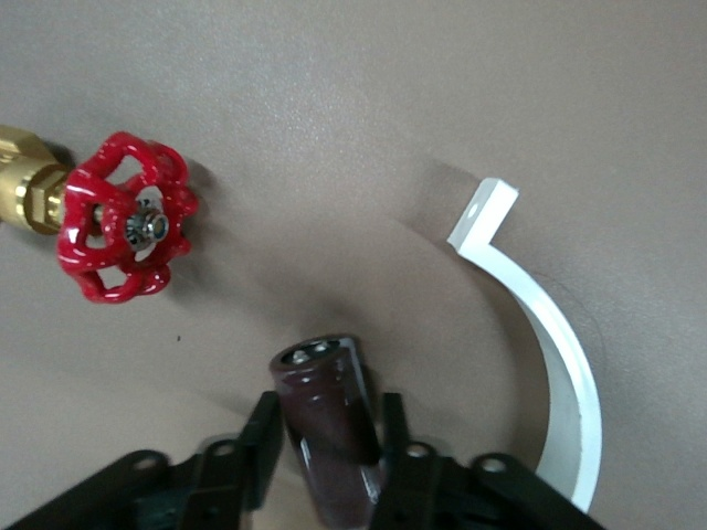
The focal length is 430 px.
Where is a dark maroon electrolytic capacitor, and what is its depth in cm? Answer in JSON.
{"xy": [323, 410], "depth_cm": 13.5}
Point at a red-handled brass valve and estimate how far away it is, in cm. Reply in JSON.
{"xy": [127, 215], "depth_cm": 11.4}
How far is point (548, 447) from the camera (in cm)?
16.3
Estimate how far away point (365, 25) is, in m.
0.144
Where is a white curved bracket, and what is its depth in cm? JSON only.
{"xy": [551, 342], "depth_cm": 14.1}
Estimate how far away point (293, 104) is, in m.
0.149
